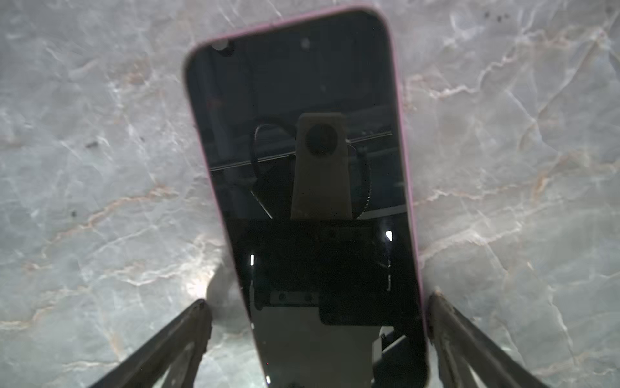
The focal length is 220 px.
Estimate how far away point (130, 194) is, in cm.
9.0
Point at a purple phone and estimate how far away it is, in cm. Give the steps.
Pixel: (294, 86)
Edges: (222, 221), (411, 192)
Size in pixels = sqrt((411 - 222)**2 + (221 - 192)**2) = 191 px
Actual size ~ 7.8 cm
Distance = focal length * actual size / size in pixels = 220 * 7.8 / 191 = 9.0 cm
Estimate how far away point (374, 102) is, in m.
0.083
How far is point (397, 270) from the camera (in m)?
0.092
